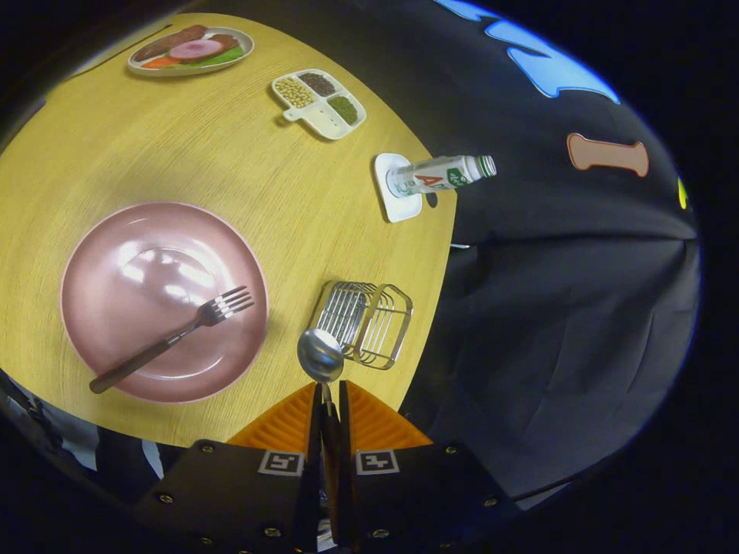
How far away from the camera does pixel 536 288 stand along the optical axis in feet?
2.286

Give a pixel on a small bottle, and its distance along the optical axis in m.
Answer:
[440,175], 0.383 m

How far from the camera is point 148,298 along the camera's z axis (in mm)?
166

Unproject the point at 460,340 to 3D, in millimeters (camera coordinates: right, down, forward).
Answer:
(334, 255, 843)

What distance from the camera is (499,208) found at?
2.407ft

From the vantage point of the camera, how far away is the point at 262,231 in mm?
267

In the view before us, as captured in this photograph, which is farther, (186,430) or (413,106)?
(413,106)

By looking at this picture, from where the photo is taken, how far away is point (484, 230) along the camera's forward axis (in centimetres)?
82.5

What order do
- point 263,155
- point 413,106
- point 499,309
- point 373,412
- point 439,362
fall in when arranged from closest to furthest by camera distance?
point 373,412
point 263,155
point 413,106
point 499,309
point 439,362

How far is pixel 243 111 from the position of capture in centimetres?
22.9

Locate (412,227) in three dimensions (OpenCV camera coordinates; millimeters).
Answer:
(94, -121, 523)

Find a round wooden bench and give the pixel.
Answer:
(91, 168)

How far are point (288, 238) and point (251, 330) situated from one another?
134 mm

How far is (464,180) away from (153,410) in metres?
0.559

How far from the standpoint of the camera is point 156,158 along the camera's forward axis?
0.160 metres

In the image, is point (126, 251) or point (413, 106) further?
point (413, 106)

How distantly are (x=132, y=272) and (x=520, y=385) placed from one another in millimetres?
1000

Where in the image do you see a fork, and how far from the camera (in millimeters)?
[175,337], 182 millimeters

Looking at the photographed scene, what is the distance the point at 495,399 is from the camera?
0.718 m

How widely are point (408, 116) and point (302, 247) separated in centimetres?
53.0

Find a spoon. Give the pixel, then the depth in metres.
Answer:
(319, 356), 0.140 metres
